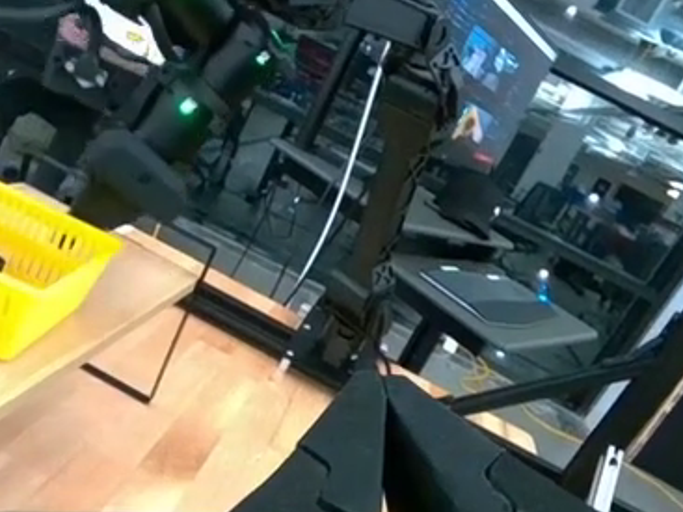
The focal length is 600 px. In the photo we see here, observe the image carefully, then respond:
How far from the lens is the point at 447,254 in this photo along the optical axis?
58.33 inches

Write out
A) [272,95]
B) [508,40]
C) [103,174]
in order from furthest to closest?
[272,95] → [508,40] → [103,174]

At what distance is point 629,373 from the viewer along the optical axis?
742 mm

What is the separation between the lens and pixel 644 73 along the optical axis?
10.856 feet

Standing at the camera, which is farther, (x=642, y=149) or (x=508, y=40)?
(x=642, y=149)

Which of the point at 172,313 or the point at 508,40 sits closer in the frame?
the point at 172,313

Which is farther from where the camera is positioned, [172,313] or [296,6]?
[172,313]

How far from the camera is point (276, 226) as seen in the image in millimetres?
3362

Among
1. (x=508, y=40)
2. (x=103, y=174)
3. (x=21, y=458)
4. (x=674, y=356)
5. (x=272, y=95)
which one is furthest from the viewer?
(x=272, y=95)

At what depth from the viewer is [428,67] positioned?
59.2 cm

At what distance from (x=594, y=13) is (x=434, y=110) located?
10.421 feet

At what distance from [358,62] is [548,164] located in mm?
2167

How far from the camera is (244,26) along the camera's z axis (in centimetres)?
39.8

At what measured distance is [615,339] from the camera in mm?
3525

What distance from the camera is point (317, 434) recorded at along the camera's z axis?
7.9cm

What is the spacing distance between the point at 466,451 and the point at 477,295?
4.238 feet

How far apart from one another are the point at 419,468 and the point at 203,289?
2.818 ft

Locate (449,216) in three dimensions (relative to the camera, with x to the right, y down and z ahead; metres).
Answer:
(0.272, -0.097, 1.556)

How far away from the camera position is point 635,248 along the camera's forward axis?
11.216 ft

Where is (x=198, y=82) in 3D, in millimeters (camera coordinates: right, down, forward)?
(-94, -112, 397)

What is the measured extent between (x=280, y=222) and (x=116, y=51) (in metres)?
3.00

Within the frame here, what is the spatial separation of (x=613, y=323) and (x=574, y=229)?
58.8cm

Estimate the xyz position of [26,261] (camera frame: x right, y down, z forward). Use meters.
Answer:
(-0.220, 0.004, 0.412)
